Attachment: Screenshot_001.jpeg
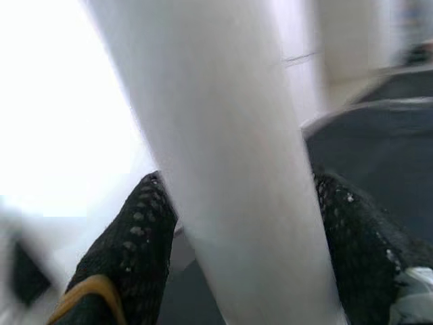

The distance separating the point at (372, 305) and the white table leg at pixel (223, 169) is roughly 43 mm.
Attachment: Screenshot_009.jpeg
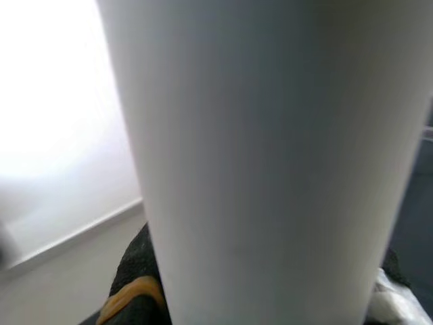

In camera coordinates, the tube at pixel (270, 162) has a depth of 50 mm.
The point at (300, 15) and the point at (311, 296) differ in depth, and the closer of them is the point at (300, 15).
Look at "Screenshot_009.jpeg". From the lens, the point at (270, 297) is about 63 mm away.
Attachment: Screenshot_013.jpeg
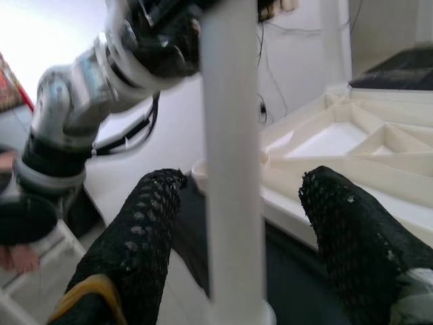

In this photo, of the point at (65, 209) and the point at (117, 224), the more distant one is the point at (65, 209).
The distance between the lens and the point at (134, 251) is 61 mm.
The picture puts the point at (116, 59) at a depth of 186 mm.
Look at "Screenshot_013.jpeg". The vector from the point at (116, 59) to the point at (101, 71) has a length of 27 mm.
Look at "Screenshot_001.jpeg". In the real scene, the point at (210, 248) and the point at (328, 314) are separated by 34 mm, point to point.
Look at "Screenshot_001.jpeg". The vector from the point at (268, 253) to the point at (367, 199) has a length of 28 mm.
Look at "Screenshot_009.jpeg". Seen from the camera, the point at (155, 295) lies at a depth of 65 mm.
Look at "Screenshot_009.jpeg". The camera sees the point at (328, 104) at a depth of 46 mm.
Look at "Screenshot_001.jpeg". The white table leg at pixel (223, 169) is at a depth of 53 mm.
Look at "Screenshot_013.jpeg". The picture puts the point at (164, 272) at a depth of 73 mm.
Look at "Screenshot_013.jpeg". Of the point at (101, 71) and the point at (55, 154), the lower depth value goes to the point at (101, 71).
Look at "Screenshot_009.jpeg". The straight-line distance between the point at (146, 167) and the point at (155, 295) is 31 mm.
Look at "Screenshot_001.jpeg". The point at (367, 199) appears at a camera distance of 65 mm.
